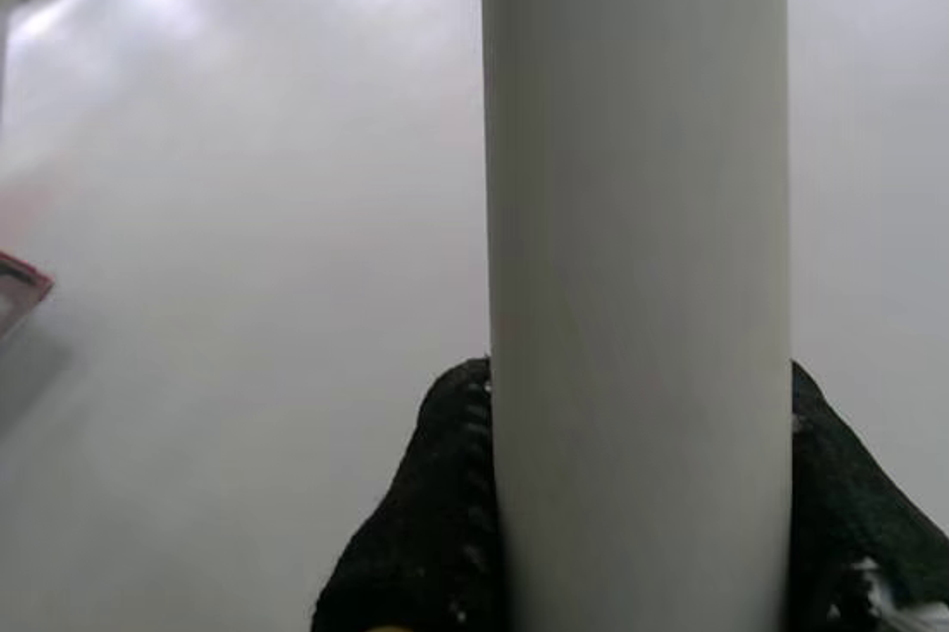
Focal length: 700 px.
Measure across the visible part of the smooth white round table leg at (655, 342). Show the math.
Real size ≈ 2.7 cm
Edge pixels: (491, 344), (789, 341)
Apparent size = √((789 − 491)² + (344 − 341)²) = 298 px
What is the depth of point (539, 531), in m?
0.061
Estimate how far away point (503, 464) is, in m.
0.064
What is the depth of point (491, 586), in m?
0.060
